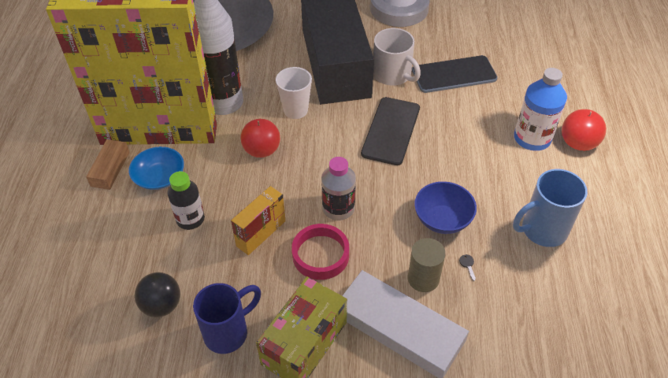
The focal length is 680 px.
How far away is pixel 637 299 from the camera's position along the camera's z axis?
1.050 metres

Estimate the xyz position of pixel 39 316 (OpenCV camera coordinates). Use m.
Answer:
(-0.446, 0.193, 1.036)

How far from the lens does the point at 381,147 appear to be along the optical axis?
4.060 feet

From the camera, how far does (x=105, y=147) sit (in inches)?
47.81

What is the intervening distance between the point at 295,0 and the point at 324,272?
72.6 centimetres

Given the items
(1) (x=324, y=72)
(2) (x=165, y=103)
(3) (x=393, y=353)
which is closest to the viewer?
(3) (x=393, y=353)

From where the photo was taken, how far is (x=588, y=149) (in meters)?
1.215

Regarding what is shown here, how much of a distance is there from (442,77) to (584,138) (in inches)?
11.94

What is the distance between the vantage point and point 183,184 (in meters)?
1.062

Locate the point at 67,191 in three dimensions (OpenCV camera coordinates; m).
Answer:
(-0.463, 0.005, 1.187)

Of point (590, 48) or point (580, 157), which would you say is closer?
point (580, 157)

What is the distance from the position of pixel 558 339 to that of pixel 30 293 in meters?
0.807

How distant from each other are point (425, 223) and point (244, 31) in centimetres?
62.8

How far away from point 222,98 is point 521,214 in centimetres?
57.8

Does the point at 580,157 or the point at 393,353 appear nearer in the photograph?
the point at 393,353

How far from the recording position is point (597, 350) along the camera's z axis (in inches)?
39.31

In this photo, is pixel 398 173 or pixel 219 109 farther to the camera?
pixel 219 109

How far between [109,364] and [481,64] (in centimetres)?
88.8

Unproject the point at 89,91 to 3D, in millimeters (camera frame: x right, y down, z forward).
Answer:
(-411, -164, 1151)

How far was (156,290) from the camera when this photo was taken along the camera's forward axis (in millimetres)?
990

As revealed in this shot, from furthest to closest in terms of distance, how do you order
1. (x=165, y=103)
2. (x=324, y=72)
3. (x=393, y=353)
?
(x=324, y=72) → (x=165, y=103) → (x=393, y=353)

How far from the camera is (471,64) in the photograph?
1.378 metres

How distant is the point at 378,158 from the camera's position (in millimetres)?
1221
